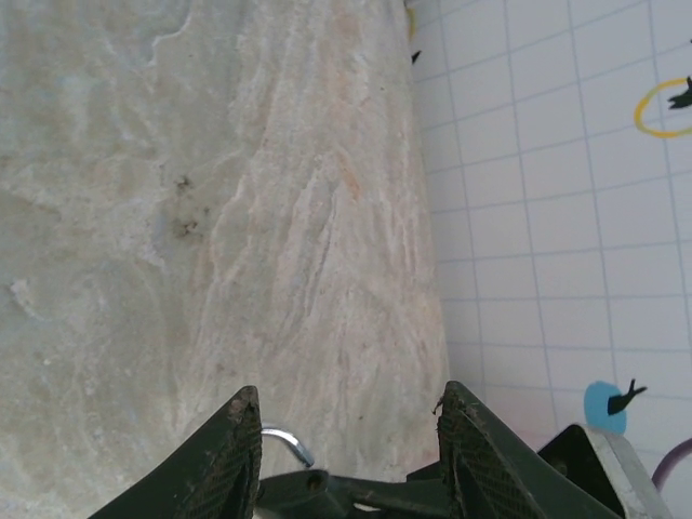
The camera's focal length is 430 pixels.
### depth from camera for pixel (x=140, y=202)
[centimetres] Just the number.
28.3

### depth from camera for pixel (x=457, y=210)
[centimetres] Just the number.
66.7

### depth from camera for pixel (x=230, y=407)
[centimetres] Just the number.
8.0

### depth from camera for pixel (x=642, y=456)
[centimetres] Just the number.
54.9

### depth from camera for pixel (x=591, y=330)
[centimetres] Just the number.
56.9

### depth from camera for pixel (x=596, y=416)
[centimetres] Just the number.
57.5

